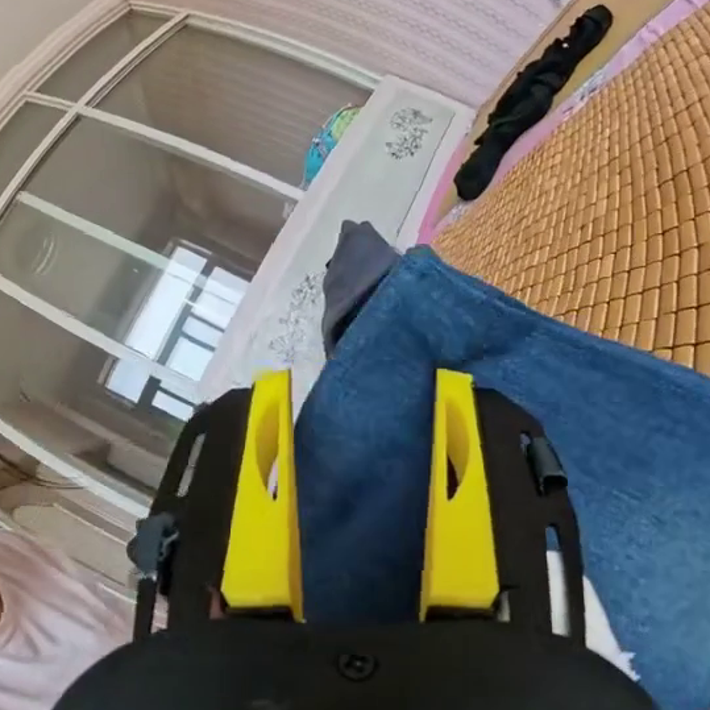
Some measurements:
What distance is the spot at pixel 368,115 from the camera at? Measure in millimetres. 1506
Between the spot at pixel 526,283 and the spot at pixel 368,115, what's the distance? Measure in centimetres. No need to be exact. 139
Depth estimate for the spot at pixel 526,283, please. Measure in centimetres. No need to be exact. 54
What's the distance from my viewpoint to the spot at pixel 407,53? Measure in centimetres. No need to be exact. 145
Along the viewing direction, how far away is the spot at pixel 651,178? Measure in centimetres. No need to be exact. 34
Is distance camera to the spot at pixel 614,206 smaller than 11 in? no
